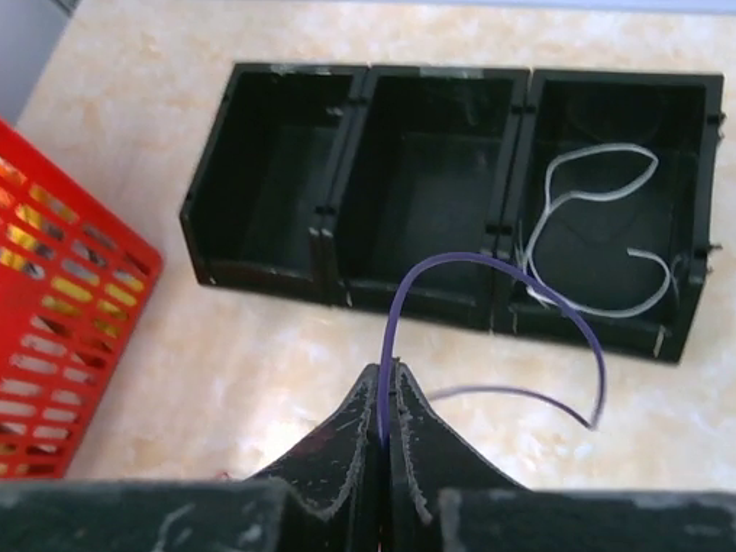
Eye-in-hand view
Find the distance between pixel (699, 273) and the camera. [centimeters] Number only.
31.2
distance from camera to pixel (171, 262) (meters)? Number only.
0.526
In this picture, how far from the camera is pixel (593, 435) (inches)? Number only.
14.5
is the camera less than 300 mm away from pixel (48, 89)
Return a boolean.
false
